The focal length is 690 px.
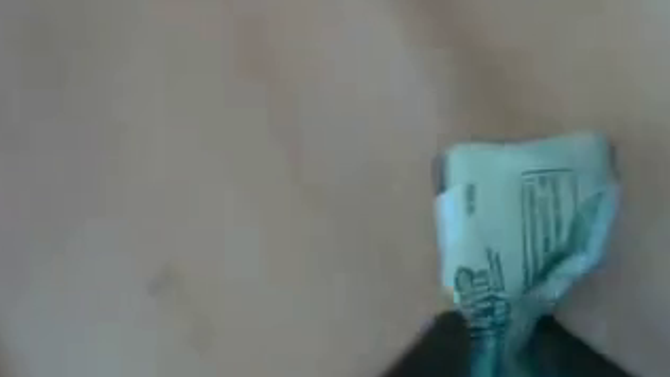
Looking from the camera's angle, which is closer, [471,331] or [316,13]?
[471,331]

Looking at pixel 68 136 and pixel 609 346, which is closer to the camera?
pixel 609 346

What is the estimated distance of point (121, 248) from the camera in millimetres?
124

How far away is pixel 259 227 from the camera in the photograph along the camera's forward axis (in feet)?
0.389

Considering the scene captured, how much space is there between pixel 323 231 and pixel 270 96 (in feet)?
0.083

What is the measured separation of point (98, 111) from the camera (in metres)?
0.129

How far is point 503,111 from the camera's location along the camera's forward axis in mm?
112

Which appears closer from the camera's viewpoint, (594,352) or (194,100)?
(594,352)

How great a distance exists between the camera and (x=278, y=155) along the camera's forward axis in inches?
4.71

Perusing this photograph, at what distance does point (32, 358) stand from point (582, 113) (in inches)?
4.00

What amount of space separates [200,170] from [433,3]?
0.049 m

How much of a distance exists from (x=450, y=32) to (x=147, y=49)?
53 millimetres

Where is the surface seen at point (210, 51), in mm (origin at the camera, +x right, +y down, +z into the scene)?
(-21, -23, 125)

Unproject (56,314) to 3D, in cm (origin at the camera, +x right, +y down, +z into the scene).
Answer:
(-4.7, 2.2, 12.5)

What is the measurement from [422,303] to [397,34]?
0.046 meters

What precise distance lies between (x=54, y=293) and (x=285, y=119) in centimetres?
5.0

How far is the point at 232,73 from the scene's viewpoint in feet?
0.407

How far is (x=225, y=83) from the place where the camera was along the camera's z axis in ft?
0.406

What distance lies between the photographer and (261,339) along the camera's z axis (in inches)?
4.54

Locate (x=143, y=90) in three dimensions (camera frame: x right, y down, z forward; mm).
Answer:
(-33, -17, 127)

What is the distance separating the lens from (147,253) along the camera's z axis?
122 mm
